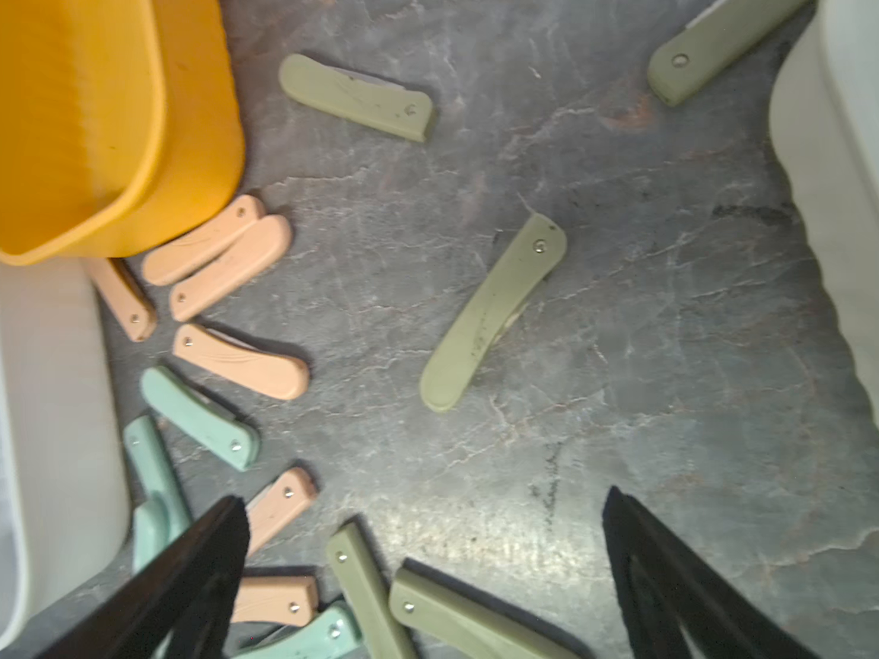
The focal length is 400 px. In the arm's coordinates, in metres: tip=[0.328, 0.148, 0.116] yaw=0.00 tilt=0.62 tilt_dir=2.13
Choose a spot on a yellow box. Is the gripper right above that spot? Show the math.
Yellow box: pixel (101, 123)
Where the gripper would land: (497, 423)
Gap right in the image ≈ -0.280 m
Gap up in the image ≈ 0.172 m
Image right, in the arm's axes = (cos(yaw), sin(yaw)) = (cos(0.00), sin(0.00)) = (1.000, 0.000)
Image up, in the arm's axes = (-sin(yaw), cos(yaw)) = (0.000, 1.000)
Move = gap right × image right + gap up × image up = -0.280 × (1.000, 0.000) + 0.172 × (0.000, 1.000) = (-0.280, 0.172) m
New position = tip + move = (0.328, 0.148) + (-0.280, 0.172) = (0.048, 0.320) m
Distance to move = √((-0.280)² + 0.172²) = 0.329 m
Lined up (within 0.02 m)? 0.329 ≥ 0.02, so no
